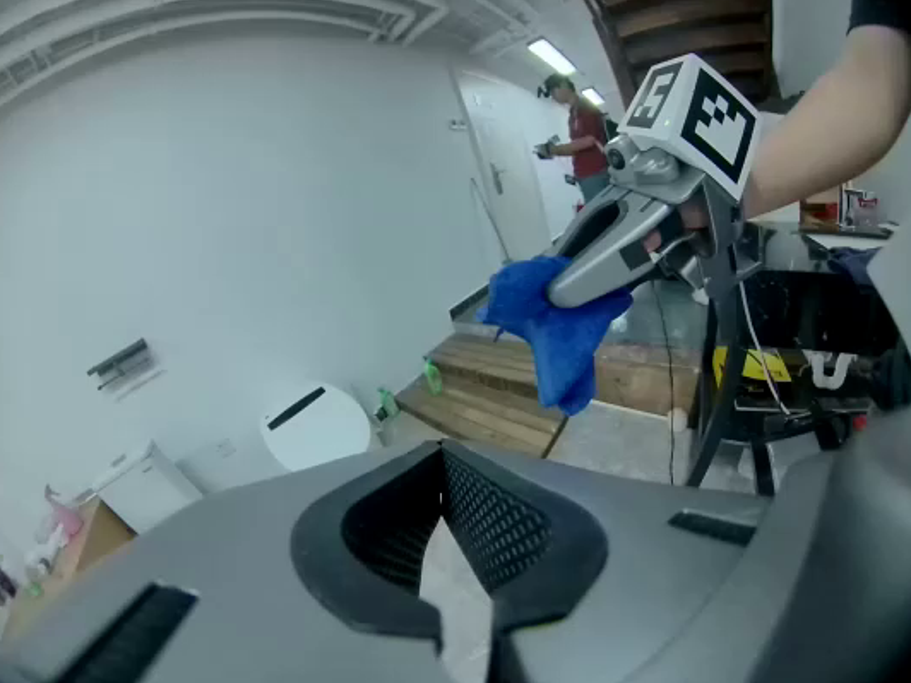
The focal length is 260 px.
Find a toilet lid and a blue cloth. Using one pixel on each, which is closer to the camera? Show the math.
Toilet lid: at (317, 427), depth ≈ 94.9 cm
Blue cloth: at (553, 324), depth ≈ 19.3 cm
Comparison: 19.3 < 94.9
Closer: blue cloth
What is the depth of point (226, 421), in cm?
100.8
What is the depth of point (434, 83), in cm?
181.5
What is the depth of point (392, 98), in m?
1.57
